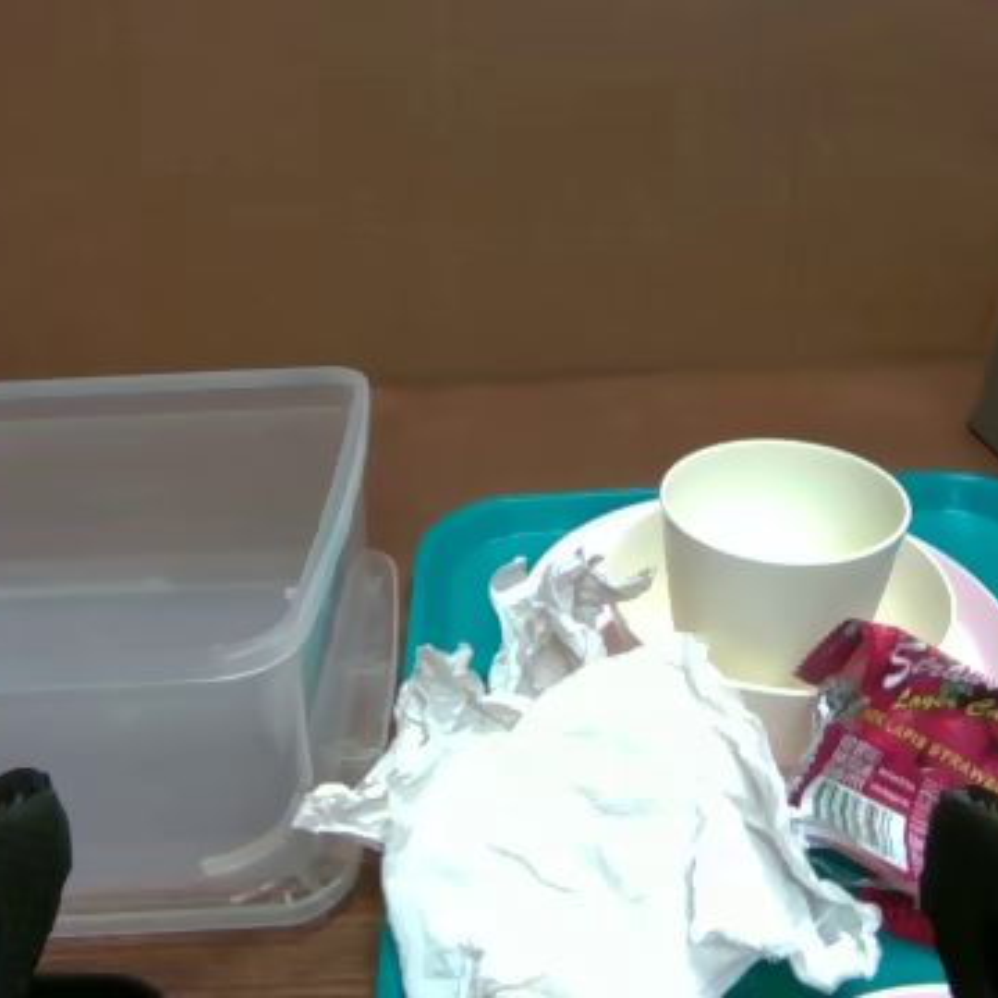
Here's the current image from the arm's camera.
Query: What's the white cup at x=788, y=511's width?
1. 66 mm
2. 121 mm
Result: 1
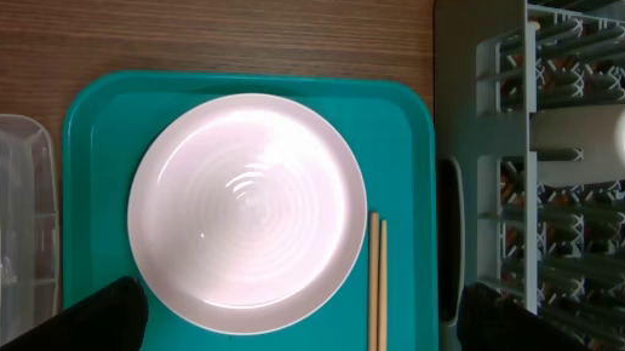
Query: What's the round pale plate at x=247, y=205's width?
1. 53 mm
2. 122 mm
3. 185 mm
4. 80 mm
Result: 3
